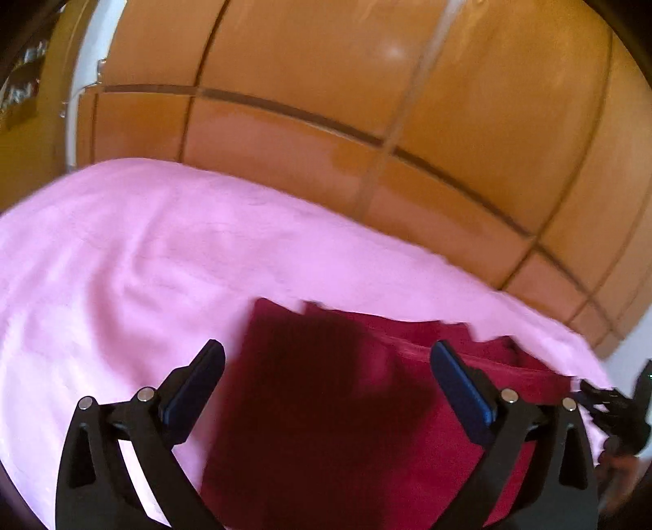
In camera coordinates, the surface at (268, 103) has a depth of 369 mm.
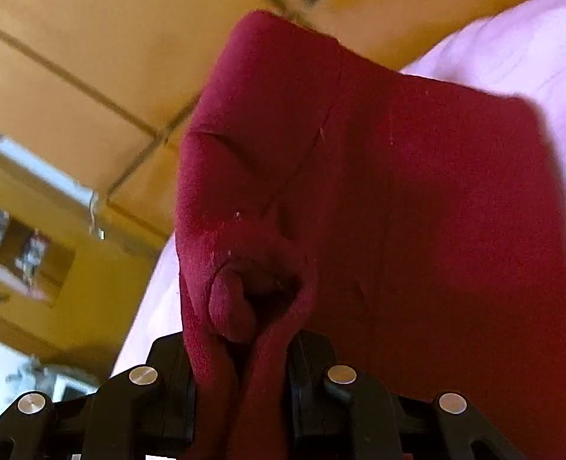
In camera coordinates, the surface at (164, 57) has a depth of 483 mm.
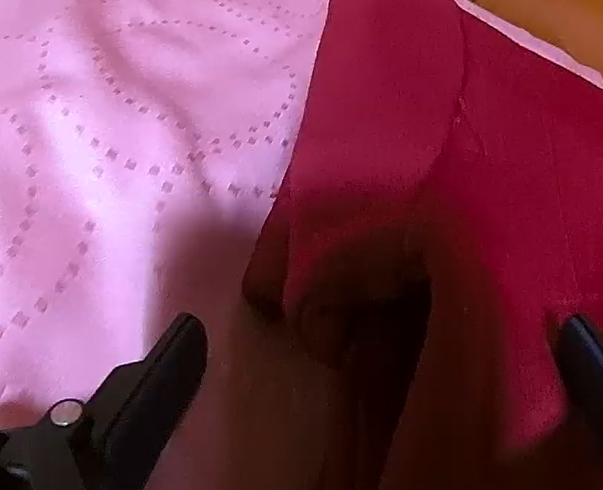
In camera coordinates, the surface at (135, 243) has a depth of 136 mm.
